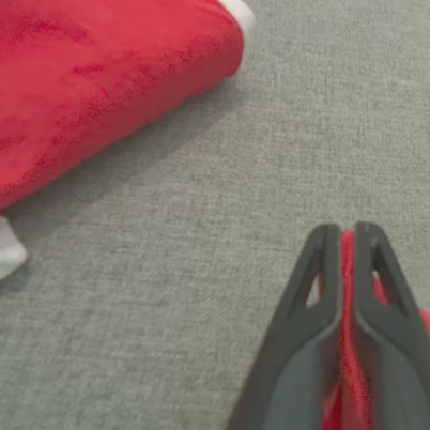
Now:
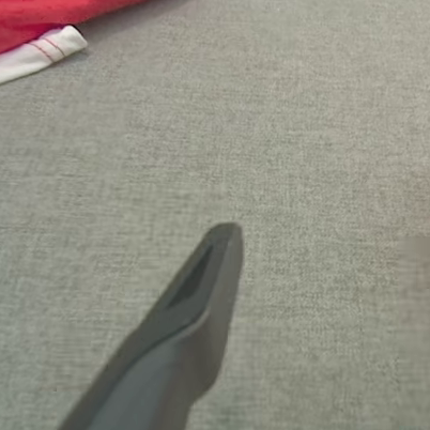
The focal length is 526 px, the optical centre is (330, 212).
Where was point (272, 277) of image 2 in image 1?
out of view
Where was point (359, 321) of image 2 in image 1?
out of view
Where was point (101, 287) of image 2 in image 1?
out of view
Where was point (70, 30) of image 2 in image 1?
out of view
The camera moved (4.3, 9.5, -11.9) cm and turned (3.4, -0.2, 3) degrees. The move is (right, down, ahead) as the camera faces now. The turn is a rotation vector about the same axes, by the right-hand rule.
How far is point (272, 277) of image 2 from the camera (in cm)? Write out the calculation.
Match in image 1: out of view, so can't triangulate
Depth ≈ 16.2 cm
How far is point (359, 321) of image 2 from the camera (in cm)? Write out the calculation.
Match in image 1: out of view, so can't triangulate
Depth ≈ 15.5 cm
